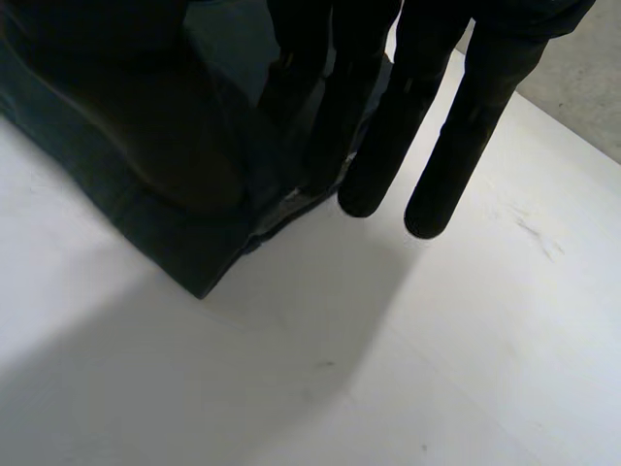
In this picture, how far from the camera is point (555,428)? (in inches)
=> 6.0 inches
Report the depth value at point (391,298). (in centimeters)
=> 16.2 centimeters
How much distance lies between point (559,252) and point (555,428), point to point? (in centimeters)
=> 13.5 centimeters
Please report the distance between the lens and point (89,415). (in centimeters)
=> 9.9 centimeters
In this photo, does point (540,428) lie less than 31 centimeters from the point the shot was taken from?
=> Yes
